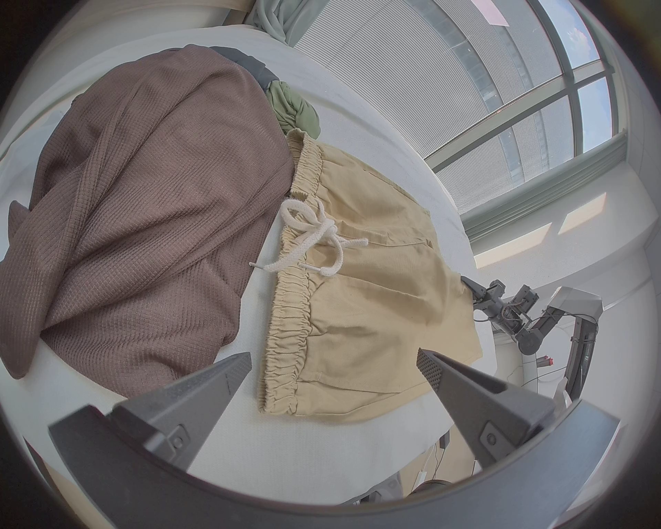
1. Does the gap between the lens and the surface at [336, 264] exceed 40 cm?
no
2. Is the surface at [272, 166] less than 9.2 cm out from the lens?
no
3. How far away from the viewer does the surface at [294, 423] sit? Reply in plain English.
It's about 11.9 cm away.
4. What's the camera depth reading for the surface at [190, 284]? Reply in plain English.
That's 10.5 cm.
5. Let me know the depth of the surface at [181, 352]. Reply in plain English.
About 8.2 cm.
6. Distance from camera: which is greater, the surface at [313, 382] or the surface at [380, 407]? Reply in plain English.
Looks like the surface at [380, 407].
